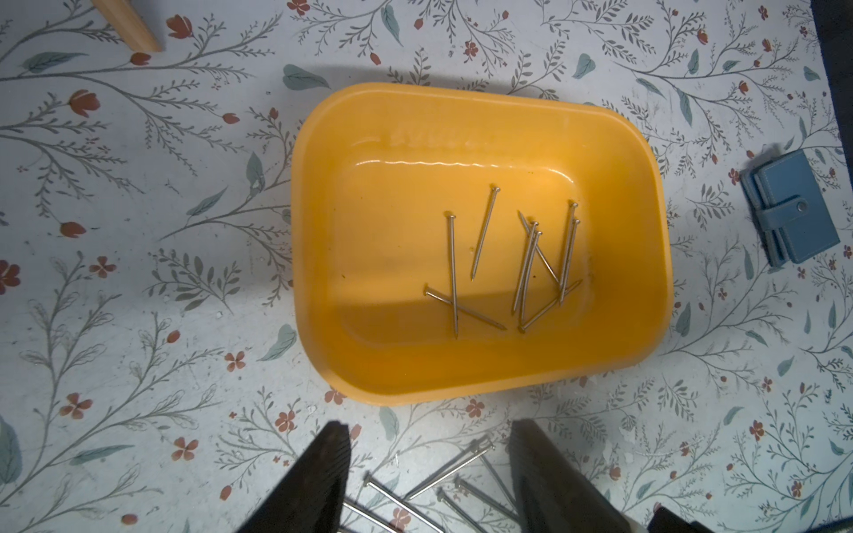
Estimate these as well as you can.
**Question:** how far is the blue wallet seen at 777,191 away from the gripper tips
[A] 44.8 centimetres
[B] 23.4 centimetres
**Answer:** A

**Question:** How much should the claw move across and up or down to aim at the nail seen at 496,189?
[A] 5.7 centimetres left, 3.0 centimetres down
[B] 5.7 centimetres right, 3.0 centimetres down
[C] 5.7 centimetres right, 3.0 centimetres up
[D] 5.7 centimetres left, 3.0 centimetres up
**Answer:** C

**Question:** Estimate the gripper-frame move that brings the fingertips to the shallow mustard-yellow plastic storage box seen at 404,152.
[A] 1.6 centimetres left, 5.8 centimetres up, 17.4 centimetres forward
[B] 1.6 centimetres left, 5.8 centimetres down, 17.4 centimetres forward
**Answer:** A

